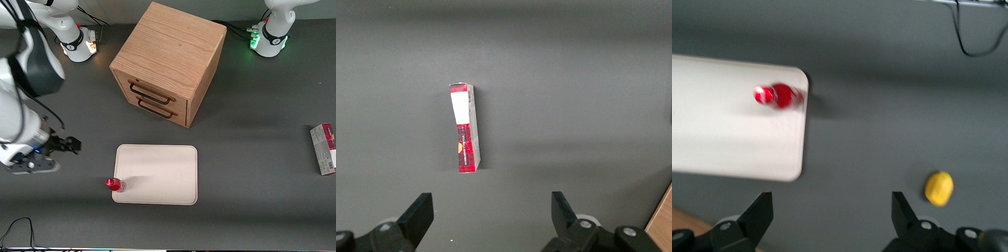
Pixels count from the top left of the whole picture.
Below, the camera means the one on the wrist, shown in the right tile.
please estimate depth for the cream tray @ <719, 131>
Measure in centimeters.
Roughly 48.5 cm
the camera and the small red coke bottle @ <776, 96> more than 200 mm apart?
Yes
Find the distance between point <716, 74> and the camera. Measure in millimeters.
Roughly 471 mm
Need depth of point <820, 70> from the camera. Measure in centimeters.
Roughly 48.1 cm
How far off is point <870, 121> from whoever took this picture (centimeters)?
Roughly 49.9 cm
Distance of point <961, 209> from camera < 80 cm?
Yes
